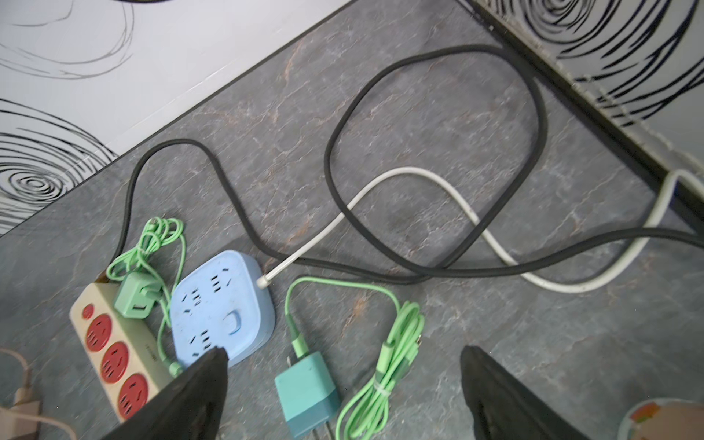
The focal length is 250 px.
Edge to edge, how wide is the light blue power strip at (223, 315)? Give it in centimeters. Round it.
11
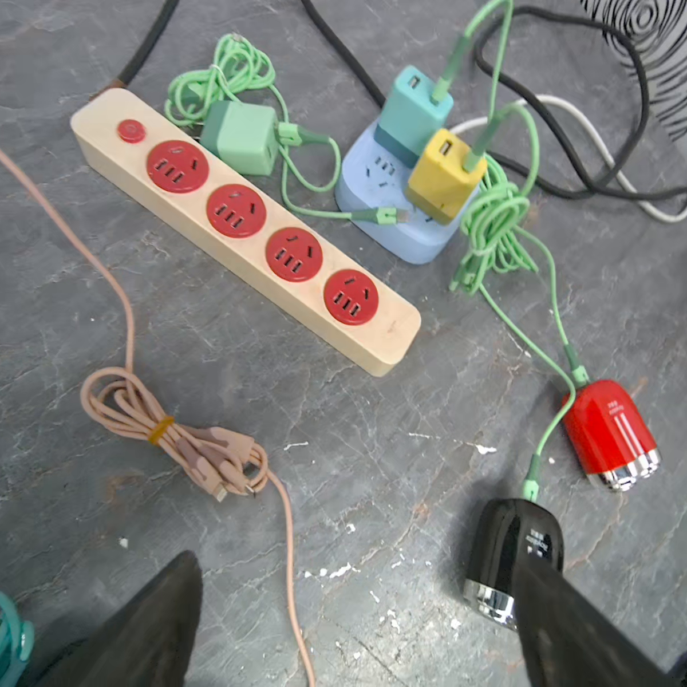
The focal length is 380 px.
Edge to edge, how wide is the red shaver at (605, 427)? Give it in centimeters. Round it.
5
